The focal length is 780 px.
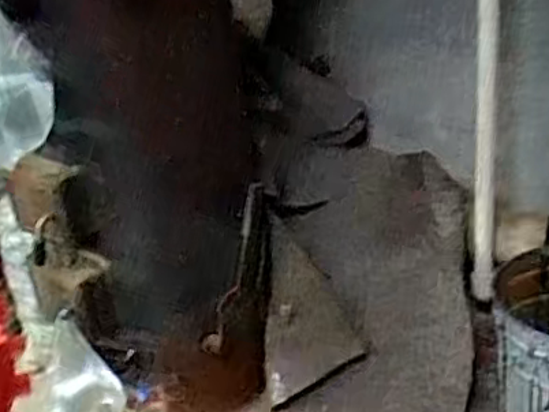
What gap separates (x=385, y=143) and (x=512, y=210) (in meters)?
0.268

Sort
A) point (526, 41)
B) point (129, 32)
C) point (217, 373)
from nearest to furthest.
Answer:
point (129, 32) → point (526, 41) → point (217, 373)

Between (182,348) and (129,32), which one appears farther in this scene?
(182,348)

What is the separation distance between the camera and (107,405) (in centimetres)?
134.7

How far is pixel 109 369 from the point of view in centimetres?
136.5

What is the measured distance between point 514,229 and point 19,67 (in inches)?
33.60

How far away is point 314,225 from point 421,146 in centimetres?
26.4

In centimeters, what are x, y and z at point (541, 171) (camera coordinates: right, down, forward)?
(46.7, -6.1, 141.9)

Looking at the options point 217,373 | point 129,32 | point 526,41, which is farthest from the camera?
point 217,373

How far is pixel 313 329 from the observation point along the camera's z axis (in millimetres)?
1439

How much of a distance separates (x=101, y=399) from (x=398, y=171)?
0.658 meters

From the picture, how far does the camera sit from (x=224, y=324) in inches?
55.54

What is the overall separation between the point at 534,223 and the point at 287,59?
509 millimetres

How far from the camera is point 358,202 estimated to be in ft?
4.820

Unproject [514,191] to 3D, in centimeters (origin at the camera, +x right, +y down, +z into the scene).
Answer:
(42.4, -2.5, 143.0)

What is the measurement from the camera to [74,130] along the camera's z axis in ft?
4.143

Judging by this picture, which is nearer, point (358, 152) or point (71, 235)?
point (71, 235)

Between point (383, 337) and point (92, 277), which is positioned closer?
point (92, 277)

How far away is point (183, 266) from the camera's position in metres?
1.336

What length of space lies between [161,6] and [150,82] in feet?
0.784

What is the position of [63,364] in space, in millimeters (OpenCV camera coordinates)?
(-355, 268, 1291)

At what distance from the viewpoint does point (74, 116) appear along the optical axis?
1254 mm

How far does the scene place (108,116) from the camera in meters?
1.286
